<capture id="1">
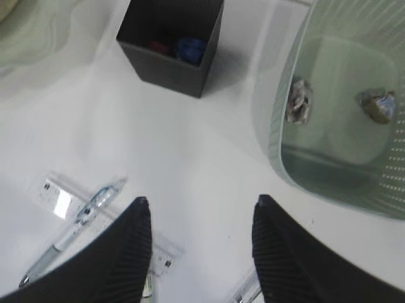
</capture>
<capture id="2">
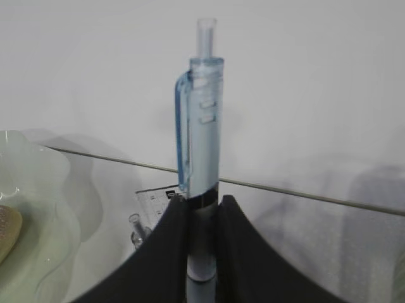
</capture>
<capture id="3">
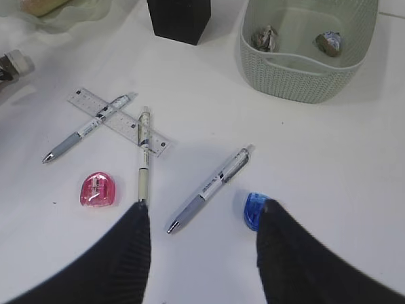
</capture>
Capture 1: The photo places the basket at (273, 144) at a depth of 28 cm.
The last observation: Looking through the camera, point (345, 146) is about 43 cm away.
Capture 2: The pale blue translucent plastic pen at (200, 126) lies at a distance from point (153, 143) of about 25 cm.
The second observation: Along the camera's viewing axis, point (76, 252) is 28 cm out.
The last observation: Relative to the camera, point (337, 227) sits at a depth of 38 cm.
